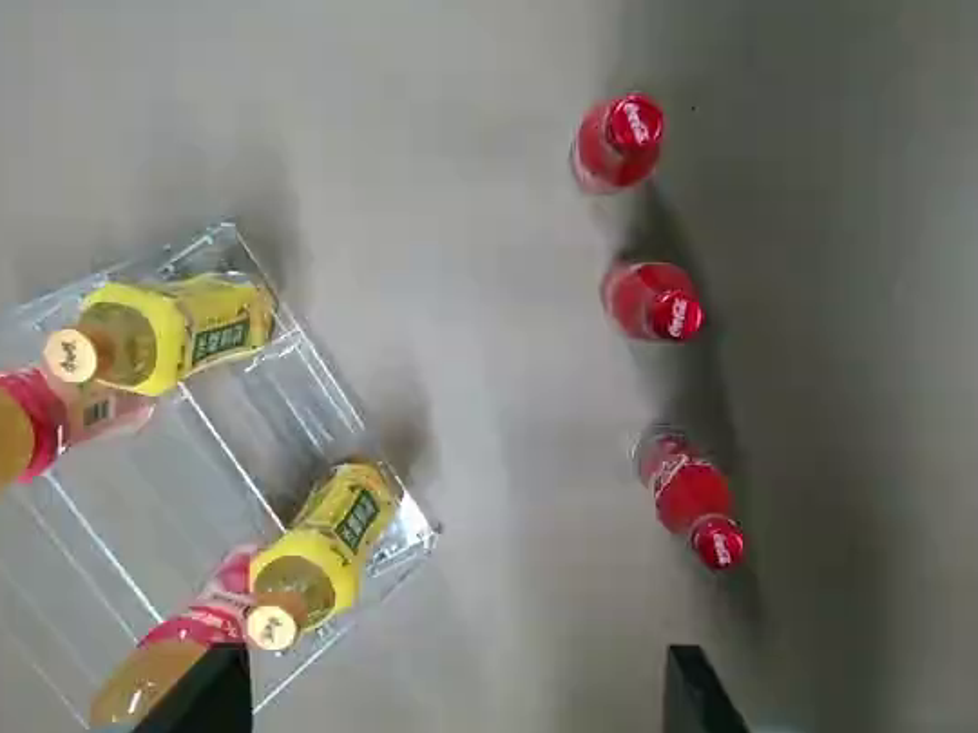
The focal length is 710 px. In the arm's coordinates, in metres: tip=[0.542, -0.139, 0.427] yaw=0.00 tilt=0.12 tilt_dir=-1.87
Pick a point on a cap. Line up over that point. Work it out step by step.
Cap: pixel (634, 129)
Spot straight below the gripper: (516, 366)
Offset right in the image ~ 0.068 m
Offset up in the image ~ 0.154 m
Image right, in the arm's axes = (cos(yaw), sin(yaw)) = (cos(0.00), sin(0.00)) = (1.000, 0.000)
Image up, in the arm's axes = (-sin(yaw), cos(yaw)) = (0.000, 1.000)
Move = offset right * image right + offset up * image up = 0.068 * (1.000, 0.000) + 0.154 * (0.000, 1.000) = (0.068, 0.154) m
New position = tip + move = (0.542, -0.139) + (0.068, 0.154) = (0.610, 0.015) m
Distance to move = sqrt(0.068**2 + 0.154**2) = 0.168 m
Lined up before moving (within 0.02 m)? 0.168 >= 0.02, so no
